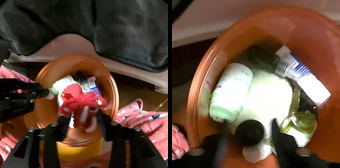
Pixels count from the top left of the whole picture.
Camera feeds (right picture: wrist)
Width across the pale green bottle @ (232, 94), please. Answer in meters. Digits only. 0.044
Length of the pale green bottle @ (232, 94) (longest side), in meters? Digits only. 0.086
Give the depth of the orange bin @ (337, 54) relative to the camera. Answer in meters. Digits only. 0.188
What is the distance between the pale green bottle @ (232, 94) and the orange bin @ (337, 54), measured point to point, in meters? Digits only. 0.156
